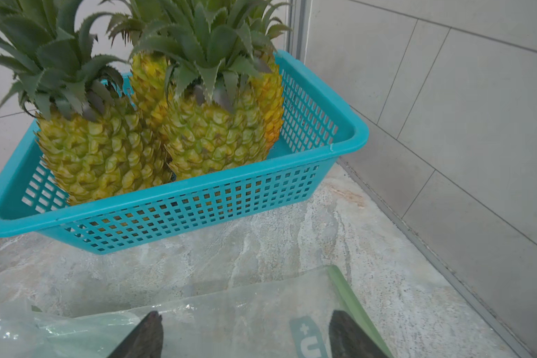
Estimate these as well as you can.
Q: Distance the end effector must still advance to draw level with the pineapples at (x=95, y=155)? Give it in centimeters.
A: About 13.3 cm.
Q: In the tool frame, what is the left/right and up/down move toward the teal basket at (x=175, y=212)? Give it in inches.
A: Move 2.9 in to the left and 1.6 in down.
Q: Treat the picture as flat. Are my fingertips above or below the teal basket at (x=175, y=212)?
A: The fingertips appear below the teal basket at (x=175, y=212) in the picture.
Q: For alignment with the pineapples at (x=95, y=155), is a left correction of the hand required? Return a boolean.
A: true
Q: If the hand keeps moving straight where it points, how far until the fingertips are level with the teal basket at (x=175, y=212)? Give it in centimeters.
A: Still 14.2 cm.
